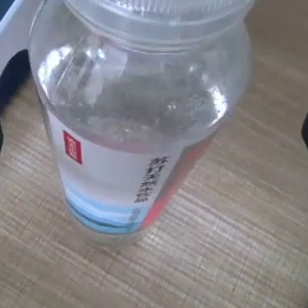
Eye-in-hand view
Estimate the distance that separates the spot at pixel 231,243 and the bottle at 139,99. Report lengths in millimetres.
178 millimeters
How far is the spot at pixel 157,125 located from the spot at pixel 280,238? Report lengths in millimetres.
185 millimeters
Let me know the depth of the bottle at 139,99. Report lengths in millimetres.
84 millimeters
Find the distance between the spot at pixel 236,182 and the spot at pixel 8,70. Report lengths in millimetres.
160 millimeters
Determine the distance from the spot at pixel 235,175 to the spot at pixel 289,103. Report lengths in millimetres.
72 millimeters
